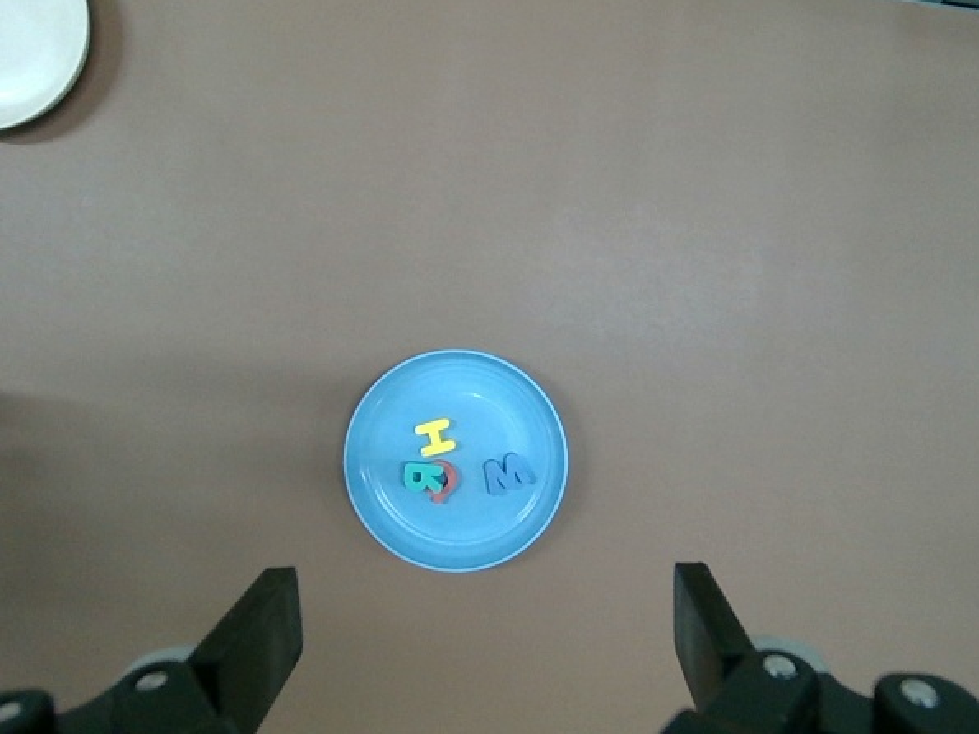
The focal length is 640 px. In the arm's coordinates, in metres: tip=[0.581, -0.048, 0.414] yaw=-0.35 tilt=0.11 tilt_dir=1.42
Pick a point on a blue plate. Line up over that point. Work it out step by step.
Blue plate: at (454, 450)
Going straight down, the gripper lands at: (524, 403)
Offset right in the picture ≈ -0.063 m
Offset up in the picture ≈ -0.041 m
Picture right, in the arm's axes = (cos(yaw), sin(yaw)) = (cos(-0.35), sin(-0.35)) = (0.939, -0.343)
Picture up, in the arm's axes = (-sin(yaw), cos(yaw)) = (0.343, 0.939)
Move = offset right * picture right + offset up * picture up = -0.063 * (0.939, -0.343) + (-0.041) * (0.343, 0.939) = (-0.073, -0.017) m
Target = tip + move = (0.581, -0.048) + (-0.073, -0.017) = (0.508, -0.065) m
Distance to move = sqrt((-0.073)^2 + (-0.017)^2) = 0.075 m
Lined up before the move (within 0.02 m)? 0.075 >= 0.02, so no
